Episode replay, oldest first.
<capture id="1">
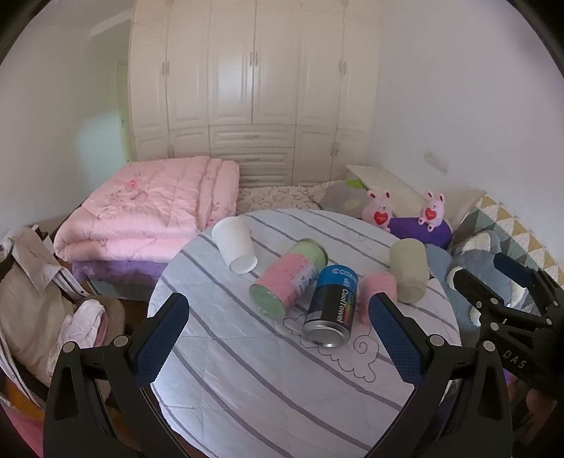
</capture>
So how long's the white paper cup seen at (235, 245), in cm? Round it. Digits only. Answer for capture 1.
10
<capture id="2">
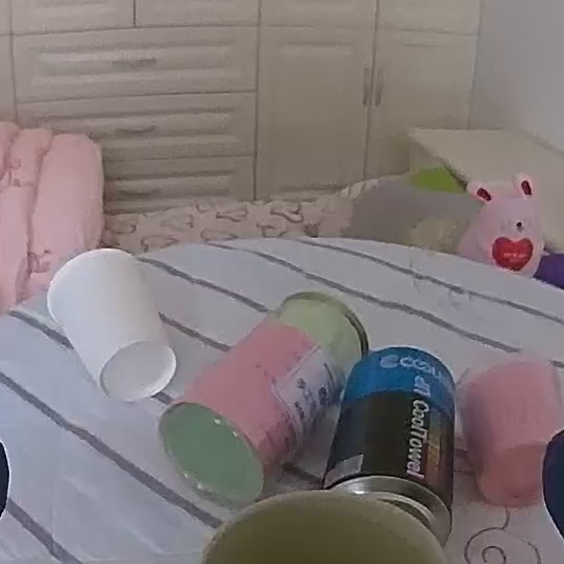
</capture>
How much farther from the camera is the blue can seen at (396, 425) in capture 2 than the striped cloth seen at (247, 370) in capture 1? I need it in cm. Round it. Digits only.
7
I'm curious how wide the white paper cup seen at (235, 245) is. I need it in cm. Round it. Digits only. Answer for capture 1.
6
